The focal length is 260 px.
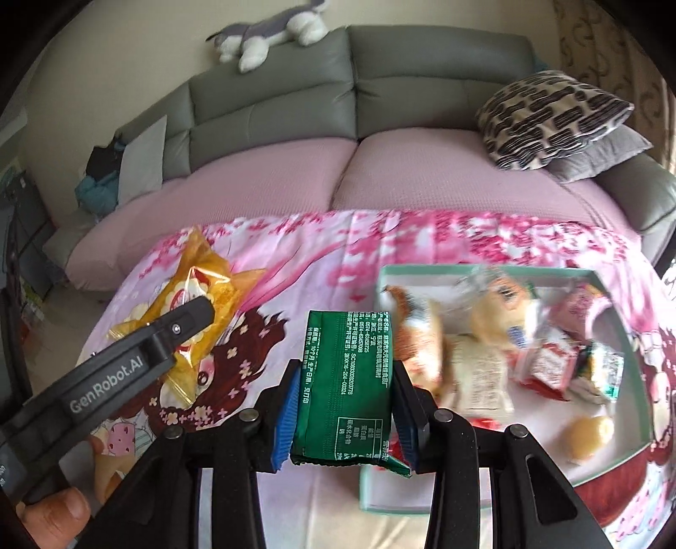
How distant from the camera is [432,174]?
0.456m

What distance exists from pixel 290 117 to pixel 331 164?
1.221 ft

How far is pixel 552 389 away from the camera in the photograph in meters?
0.155

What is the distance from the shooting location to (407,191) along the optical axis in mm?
436

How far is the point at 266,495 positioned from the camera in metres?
0.166

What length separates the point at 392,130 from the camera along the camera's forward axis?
0.753m

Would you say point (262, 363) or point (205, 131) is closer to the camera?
point (262, 363)

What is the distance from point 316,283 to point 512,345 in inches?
8.88

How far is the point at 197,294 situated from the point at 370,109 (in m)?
0.926

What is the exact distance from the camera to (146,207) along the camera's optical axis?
2.563ft

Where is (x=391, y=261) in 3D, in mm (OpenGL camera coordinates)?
(59, 45, -313)

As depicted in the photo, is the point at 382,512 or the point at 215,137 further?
the point at 215,137

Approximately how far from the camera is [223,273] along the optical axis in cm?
15.7

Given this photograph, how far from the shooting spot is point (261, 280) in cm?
33.6

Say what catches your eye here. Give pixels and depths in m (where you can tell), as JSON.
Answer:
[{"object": "green snack packet", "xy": [347, 380], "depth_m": 0.107}, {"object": "plush toy", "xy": [270, 33]}, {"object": "patterned cushion", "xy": [554, 113]}, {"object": "grey sofa", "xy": [295, 105], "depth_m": 0.772}, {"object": "pale green box", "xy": [422, 270], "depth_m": 0.269}]

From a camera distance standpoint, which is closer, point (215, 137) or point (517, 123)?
point (517, 123)

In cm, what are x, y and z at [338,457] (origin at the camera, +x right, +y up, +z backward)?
(-0.2, -6.3, -8.9)

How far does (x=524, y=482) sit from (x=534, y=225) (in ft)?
1.361
